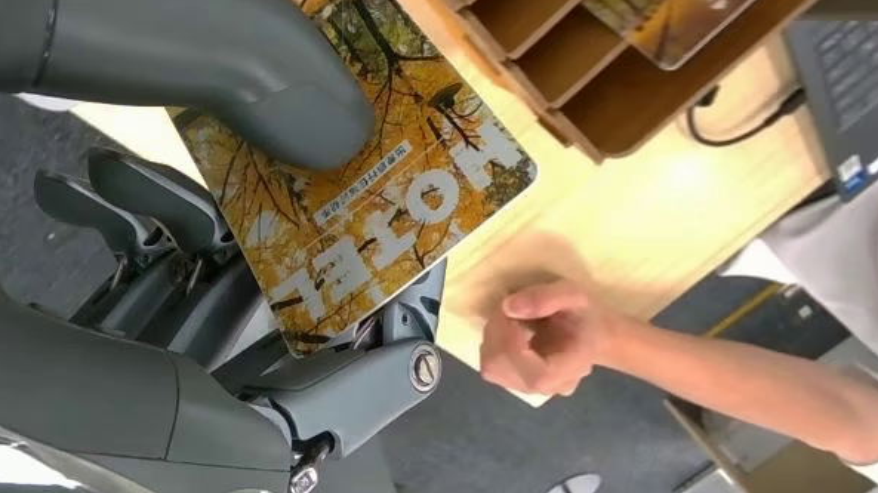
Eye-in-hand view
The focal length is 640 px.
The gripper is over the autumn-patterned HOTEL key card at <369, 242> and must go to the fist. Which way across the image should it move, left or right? Right
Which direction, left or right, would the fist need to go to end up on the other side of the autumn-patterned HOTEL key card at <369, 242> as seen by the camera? Left
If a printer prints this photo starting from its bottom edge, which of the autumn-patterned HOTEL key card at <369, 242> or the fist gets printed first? The fist
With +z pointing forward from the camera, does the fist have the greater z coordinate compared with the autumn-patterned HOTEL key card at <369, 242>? Yes
